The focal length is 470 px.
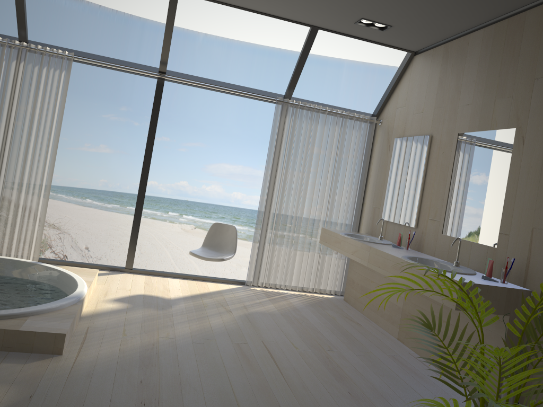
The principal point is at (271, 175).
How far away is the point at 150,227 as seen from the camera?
14906mm

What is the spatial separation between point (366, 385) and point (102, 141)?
12923mm

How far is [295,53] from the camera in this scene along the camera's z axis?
15455mm

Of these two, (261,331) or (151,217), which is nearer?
(261,331)

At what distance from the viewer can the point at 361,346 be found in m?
3.76

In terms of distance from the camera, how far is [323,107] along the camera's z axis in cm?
525

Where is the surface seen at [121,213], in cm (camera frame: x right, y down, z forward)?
(-467, 118, 1464)

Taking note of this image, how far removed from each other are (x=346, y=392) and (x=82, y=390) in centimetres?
150

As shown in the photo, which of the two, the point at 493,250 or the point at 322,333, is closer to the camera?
the point at 493,250

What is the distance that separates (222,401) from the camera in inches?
97.0

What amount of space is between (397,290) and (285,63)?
14.3 m

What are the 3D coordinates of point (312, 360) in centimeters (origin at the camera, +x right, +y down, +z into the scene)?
(29, 129, 328)

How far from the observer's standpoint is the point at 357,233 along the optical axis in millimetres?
5148

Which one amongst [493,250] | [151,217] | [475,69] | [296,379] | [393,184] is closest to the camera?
[296,379]

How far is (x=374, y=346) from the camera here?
3811 mm

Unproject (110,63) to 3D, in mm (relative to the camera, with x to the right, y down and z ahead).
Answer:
(-1602, -1107, 4656)

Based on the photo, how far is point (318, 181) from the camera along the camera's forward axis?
17.2 ft

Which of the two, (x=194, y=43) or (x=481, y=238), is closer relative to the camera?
(x=481, y=238)

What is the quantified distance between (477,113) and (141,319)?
3.08m

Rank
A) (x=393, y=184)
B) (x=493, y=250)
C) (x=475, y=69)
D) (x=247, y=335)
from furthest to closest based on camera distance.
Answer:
(x=393, y=184)
(x=475, y=69)
(x=247, y=335)
(x=493, y=250)

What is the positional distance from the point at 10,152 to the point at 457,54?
13.9 feet

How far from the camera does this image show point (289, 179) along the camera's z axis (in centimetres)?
518

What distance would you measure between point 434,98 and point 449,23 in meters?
0.71
